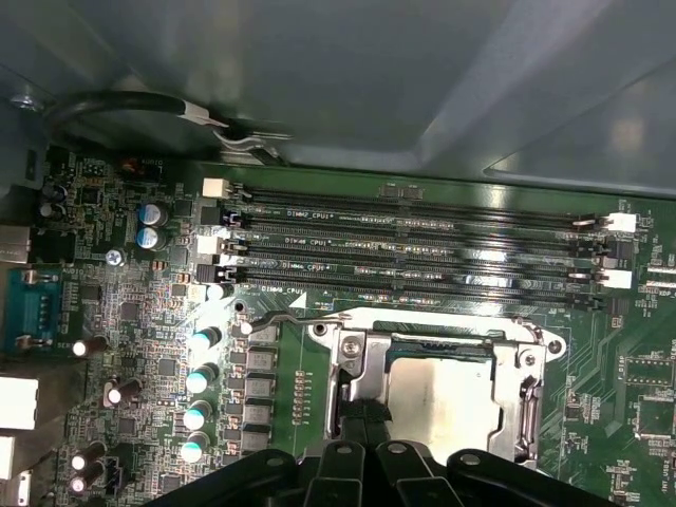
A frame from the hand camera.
depth reading for pixel (529, 221): 16.5 cm
the cpu at (444, 406) z-depth: 15.9 cm
sensor-to-pixel (607, 492) distance: 16.9 cm
camera proximity pixel (479, 152) vs pixel (374, 45): pixel (374, 45)
pixel (70, 448) depth: 16.4 cm
